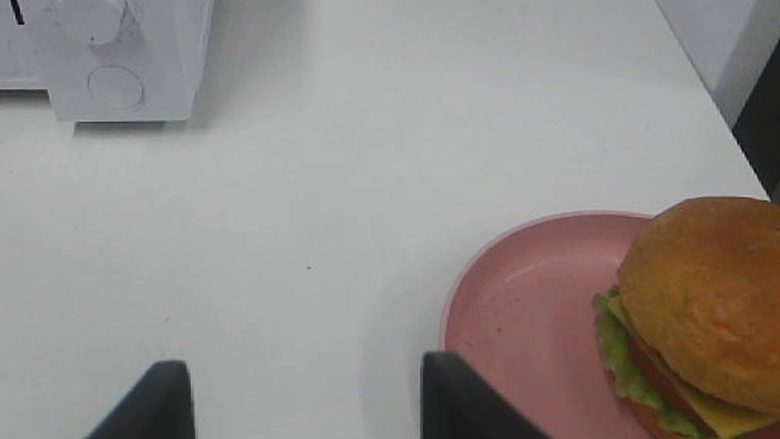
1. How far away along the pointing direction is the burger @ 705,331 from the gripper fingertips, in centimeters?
17.4
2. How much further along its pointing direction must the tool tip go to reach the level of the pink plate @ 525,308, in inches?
10.5
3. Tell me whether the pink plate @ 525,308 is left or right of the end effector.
right
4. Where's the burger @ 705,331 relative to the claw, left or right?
right
